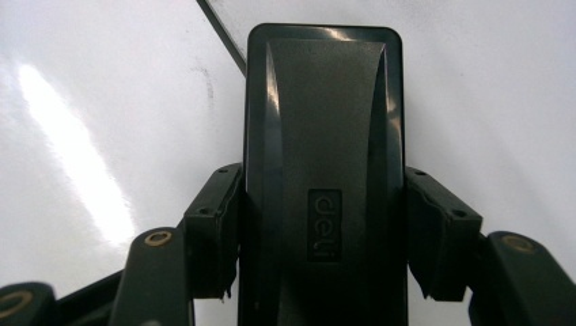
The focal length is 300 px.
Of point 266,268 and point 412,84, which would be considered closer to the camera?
point 266,268

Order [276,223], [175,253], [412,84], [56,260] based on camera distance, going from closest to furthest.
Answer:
[175,253]
[276,223]
[56,260]
[412,84]

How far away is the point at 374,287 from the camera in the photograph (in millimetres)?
75

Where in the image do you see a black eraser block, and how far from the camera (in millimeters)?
(322, 136), 79 millimeters

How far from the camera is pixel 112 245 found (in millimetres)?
108

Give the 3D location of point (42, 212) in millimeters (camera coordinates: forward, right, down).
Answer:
(107, -90, 18)

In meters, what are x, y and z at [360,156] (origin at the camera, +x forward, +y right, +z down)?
(0.079, 0.020, -0.002)

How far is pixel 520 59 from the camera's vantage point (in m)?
0.143

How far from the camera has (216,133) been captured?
0.385ft

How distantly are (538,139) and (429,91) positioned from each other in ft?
0.191

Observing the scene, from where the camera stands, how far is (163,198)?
0.368ft

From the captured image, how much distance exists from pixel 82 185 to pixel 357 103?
0.339 feet

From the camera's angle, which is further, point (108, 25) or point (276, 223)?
point (108, 25)

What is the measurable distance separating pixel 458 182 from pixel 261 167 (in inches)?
3.91

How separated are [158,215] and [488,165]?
0.472ft

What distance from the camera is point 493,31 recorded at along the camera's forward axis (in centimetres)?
14.3

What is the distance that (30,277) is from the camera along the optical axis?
0.104 meters

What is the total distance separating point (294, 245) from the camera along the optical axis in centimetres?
7.6
